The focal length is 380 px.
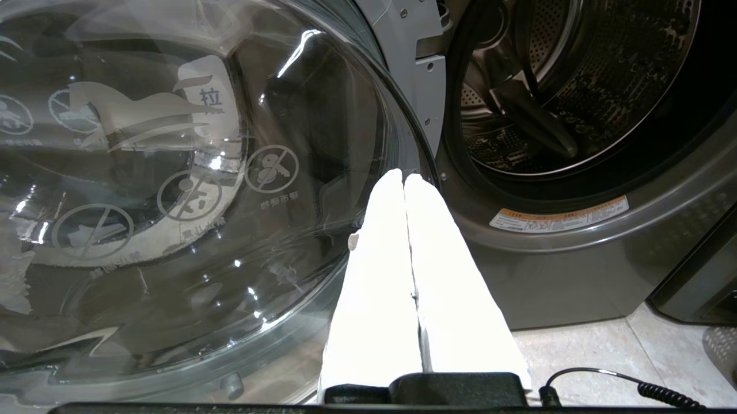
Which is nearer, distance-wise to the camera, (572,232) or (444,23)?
(444,23)

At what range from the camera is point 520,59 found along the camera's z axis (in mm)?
977

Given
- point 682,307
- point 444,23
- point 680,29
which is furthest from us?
point 682,307

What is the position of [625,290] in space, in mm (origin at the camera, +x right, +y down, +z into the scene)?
(521, 170, 762)

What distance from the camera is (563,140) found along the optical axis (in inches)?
32.46

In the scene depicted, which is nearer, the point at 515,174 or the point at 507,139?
the point at 515,174

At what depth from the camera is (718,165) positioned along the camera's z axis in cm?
57.9

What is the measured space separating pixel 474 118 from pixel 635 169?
18.06 inches

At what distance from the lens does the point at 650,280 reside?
2.468 feet

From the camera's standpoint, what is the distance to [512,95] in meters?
1.004

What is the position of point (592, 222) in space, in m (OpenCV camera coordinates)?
(0.380, 0.026, 0.638)

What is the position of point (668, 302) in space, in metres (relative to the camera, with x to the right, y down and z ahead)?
(0.666, 0.212, 0.830)

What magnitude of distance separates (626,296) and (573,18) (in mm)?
672

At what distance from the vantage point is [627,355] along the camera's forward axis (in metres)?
0.795

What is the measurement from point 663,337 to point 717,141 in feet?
1.600

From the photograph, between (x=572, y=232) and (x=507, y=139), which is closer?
(x=572, y=232)

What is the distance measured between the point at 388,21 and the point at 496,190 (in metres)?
0.356

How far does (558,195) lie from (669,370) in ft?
1.632

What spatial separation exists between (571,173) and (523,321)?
0.330 metres

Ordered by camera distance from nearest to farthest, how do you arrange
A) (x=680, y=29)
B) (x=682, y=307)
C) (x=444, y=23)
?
(x=444, y=23) → (x=680, y=29) → (x=682, y=307)

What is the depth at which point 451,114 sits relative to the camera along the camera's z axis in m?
0.485

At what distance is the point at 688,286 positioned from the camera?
785mm

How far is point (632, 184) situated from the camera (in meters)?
0.605
